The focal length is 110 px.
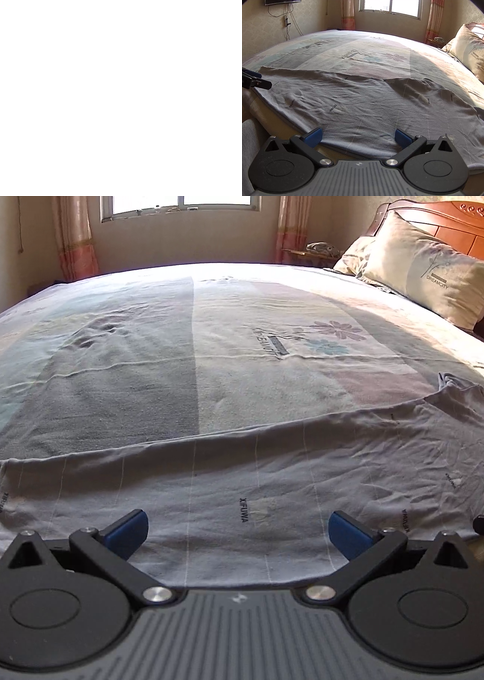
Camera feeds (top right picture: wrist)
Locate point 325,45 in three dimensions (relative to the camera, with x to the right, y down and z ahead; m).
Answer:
(-0.177, -0.309, 0.526)

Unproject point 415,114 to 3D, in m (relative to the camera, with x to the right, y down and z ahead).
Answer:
(0.096, 0.020, 0.176)

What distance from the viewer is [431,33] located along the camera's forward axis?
161.2 cm

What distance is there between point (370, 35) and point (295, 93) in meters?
0.912

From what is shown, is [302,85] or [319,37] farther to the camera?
[319,37]

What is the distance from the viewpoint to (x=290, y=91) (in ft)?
0.696

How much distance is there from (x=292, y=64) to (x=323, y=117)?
0.296 m

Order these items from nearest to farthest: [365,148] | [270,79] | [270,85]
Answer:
[365,148] < [270,85] < [270,79]

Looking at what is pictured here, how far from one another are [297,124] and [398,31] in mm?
2641

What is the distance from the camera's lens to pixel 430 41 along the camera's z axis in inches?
55.90

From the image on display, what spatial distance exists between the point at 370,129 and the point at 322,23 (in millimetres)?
2778

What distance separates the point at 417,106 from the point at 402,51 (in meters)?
0.440

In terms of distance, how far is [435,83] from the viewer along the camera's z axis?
0.243 meters

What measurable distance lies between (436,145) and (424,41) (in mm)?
2606

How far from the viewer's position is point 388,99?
7.93 inches

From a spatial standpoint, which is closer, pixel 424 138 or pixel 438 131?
pixel 424 138

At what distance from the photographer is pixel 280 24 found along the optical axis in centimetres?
110.7

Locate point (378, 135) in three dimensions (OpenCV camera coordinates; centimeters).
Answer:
(2.6, 4.3, 14.7)

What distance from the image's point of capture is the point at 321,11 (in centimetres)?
178.7

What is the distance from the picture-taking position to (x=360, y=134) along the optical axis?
0.148 metres

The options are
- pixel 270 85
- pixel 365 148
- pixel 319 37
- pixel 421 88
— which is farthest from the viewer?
pixel 319 37

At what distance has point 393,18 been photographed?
1.862m

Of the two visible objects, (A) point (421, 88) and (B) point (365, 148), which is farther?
(A) point (421, 88)
